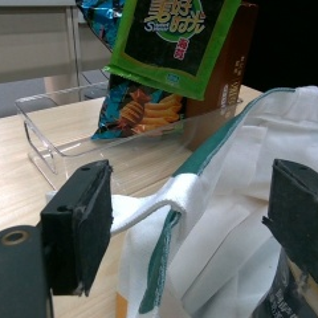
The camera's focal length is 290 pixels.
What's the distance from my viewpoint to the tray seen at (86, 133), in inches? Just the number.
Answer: 17.3
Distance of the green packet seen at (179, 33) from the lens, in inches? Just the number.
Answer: 12.0
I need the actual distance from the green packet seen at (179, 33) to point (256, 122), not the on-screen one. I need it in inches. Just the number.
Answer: 5.3
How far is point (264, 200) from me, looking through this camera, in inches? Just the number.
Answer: 12.5
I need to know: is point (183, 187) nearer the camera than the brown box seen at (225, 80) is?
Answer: Yes
